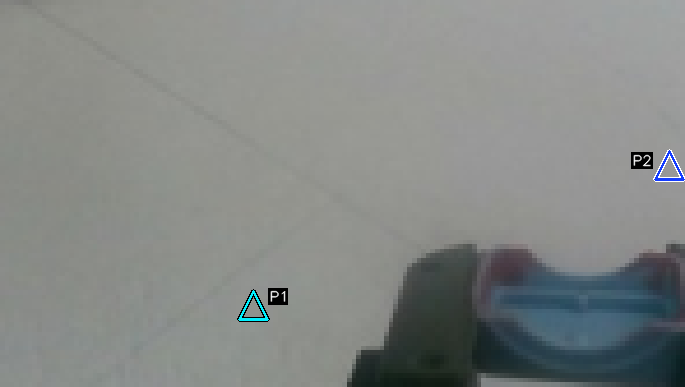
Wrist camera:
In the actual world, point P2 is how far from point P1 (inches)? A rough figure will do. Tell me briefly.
Measured point to point, point P2 and point P1 are 4 inches apart.
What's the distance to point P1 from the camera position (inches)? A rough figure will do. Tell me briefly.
Point P1 lies at roughly 6 inches from the camera.
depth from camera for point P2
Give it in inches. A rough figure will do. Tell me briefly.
From where the picture was taken, point P2 is about 8 inches away.
